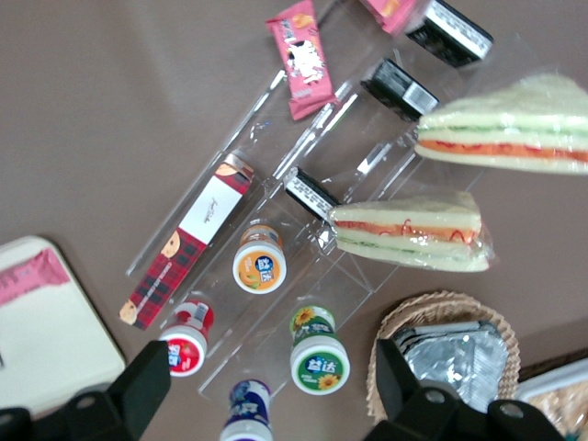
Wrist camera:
Vertical end effector aim correction toward the pink snack bar seen at (295, 28) (wrist cam)	up
fingertip plane to the sandwich seen at (529, 124)	14.7 cm
the pink snack bar seen at (295, 28) depth along approach from the jaw tips	28.0 cm
gripper line-up move for the sandwich seen at (529, 124)	right by 19.7 cm, up by 11.4 cm
the pink snack bar seen at (295, 28) lateral position vs fingertips	right by 0.5 cm
